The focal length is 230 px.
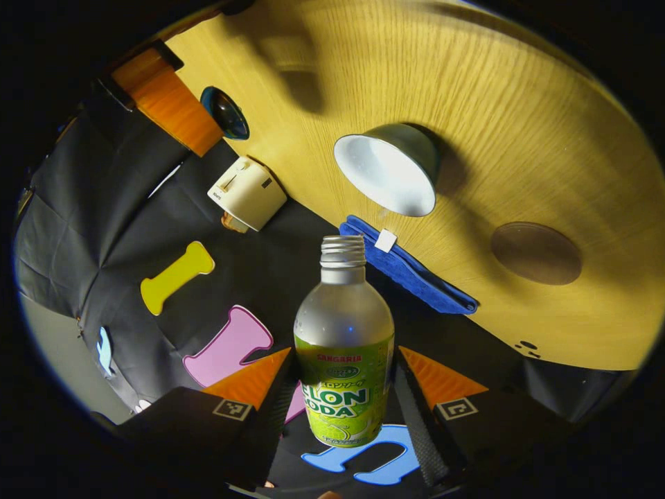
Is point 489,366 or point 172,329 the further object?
point 172,329

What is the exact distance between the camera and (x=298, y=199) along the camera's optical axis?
0.62 meters

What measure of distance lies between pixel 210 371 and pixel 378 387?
1.957 ft

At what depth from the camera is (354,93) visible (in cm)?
13.1

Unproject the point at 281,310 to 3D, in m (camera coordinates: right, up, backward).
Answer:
(-0.138, -0.183, -0.562)

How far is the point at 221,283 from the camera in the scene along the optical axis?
59.0cm

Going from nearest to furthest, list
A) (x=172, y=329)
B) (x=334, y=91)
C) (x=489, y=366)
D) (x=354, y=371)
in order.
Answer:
(x=354, y=371) < (x=334, y=91) < (x=489, y=366) < (x=172, y=329)

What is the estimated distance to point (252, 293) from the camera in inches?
22.81

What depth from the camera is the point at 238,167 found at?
60.2 cm

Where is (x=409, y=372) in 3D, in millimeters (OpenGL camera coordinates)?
(40, -75, -97)

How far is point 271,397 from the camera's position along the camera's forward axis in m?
0.08

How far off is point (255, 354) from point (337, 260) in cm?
51.1

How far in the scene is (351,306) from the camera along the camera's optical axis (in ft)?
0.35

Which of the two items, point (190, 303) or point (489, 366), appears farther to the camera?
point (190, 303)

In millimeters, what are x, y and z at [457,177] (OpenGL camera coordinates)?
(96, 64, -145)

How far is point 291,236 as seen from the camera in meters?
0.64

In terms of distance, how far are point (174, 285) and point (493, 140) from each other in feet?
2.73

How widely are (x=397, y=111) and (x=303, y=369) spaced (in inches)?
7.87

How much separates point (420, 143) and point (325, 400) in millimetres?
181

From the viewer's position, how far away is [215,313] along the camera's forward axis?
1.805ft

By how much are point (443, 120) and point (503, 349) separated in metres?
0.63

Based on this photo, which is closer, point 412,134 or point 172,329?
point 412,134

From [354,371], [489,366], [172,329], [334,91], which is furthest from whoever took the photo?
[172,329]
